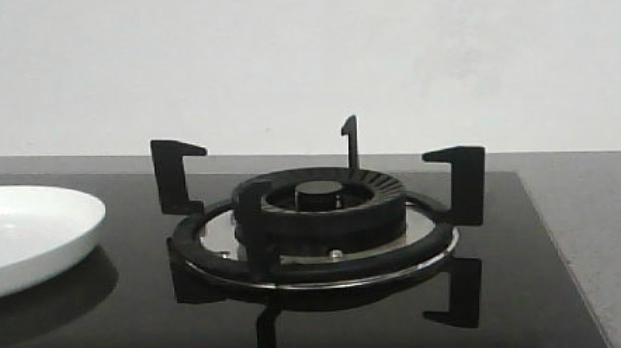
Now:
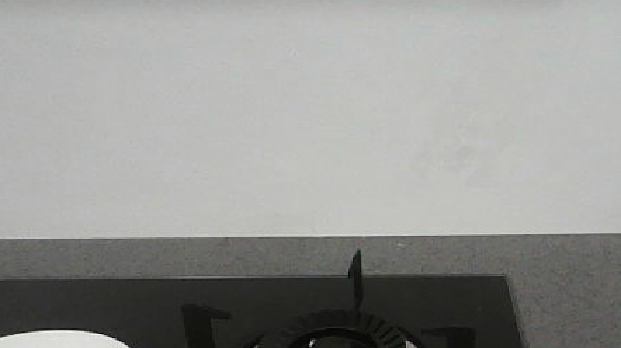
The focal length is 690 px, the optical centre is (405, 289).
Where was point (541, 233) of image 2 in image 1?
[553, 151]
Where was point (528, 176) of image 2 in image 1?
[539, 84]
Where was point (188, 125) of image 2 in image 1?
[175, 23]
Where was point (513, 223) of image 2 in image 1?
[523, 140]
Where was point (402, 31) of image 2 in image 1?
out of view
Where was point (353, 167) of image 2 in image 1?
[350, 73]
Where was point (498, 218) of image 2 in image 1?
[506, 134]
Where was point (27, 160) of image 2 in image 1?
[4, 63]
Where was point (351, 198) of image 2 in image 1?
[349, 110]
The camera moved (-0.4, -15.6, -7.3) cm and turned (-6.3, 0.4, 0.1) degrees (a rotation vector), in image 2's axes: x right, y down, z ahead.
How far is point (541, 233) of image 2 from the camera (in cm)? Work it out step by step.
Match in image 1: (553, 151)
Lens distortion: small
Without the rotation = (553, 151) rotated by (6.3, -0.4, -0.1) degrees = (552, 70)
Shift in y = 70 - 233 = -163 px
Pixels from centre = 70 - 289 = -219 px
Depth = (focal length · move down - pixels from centre · move ahead) / shift = (690 · (-15.6) - (-219) · (-7.3)) / (-163) = (-10764 - 1598.7) / (-163) = -12362.7 / (-163) = 75.8 cm
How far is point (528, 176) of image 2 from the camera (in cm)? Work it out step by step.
Match in image 1: (539, 84)
Lens distortion: small
Without the rotation = (539, 84) rotated by (6.3, -0.4, -0.1) degrees = (539, -2)
Shift in y = -2 - 176 = -178 px
Pixels from centre = -2 - 289 = -291 px
Depth = (focal length · move down - pixels from centre · move ahead) / shift = (690 · (-15.6) - (-291) · (-7.3)) / (-178) = (-10764 - 2124.3) / (-178) = -12888.3 / (-178) = 72.4 cm
